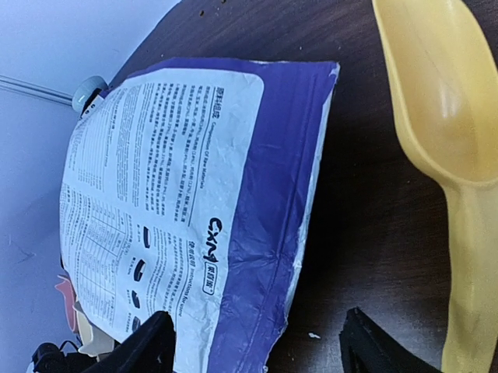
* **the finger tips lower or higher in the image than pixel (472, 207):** Lower.
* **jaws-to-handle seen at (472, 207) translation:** 8.5 centimeters to the right, then 4.7 centimeters up, then 0.6 centimeters forward.
